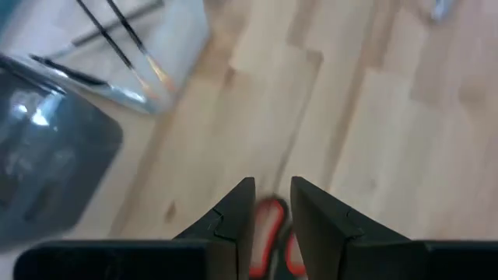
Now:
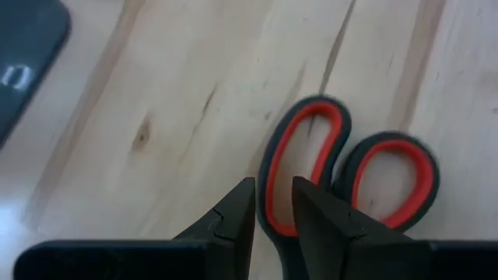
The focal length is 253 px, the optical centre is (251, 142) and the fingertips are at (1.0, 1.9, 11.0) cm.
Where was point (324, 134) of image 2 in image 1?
[275, 217]
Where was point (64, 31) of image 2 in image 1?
[118, 144]
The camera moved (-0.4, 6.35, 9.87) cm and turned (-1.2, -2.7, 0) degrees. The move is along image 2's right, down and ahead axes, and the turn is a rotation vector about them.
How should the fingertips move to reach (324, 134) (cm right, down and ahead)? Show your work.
In image 1: (275, 217)
Lens distortion: small
Corrected for the turn = (275, 217) rotated by (1.2, 2.7, 0) degrees = (287, 212)
Shift in y = 212 − 134 = 78 px
Pixels from centre = 212 − 142 = 70 px
Depth = (focal length × move down − pixels from centre × move ahead) / shift = (253 × 6.35 − 70 × 9.87) / 78 = (1606.55 − 690.9) / 78 = 915.65 / 78 = 11.7 cm
Right of the camera = (x − centre x) × depth / focal length = (324 − 251) × 11.7 / 253 = 3.4 cm
Down from the camera = (y − centre y) × depth / focal length = (134 − 142) × 11.7 / 253 = -0.4 cm
From the fingertips = (right, down, depth) − fingertips = (3.4, -0.4, 11.7) − (1.0, 1.9, 11.0) = (2.4, -2.3, 0.7) cm
If I closed now, would that point be between the fingertips? no
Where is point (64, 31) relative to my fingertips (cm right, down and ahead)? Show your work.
In image 1: (118, 144)
Lens distortion: small
Corrected for the turn = (118, 144) rotated by (1.2, 2.7, 0) degrees = (133, 139)
Shift in y = 139 − 31 = 108 px
Pixels from centre = 139 − 142 = -3 px
Depth = (focal length × move down − pixels from centre × move ahead) / shift = (253 × 6.35 − (-3) × 9.87) / 108 = (1606.55 − (-29.61)) / 108 = 1636.16 / 108 = 15.1 cm
Right of the camera ≈ -11.3 cm
Down from the camera ≈ -6.8 cm
From the fingertips = (right, down, depth) − fingertips = (-11.3, -6.8, 15.1) − (1.0, 1.9, 11.0) = (-12.3, -8.7, 4.1) cm
If I closed now, would that point be between the fingertips? no
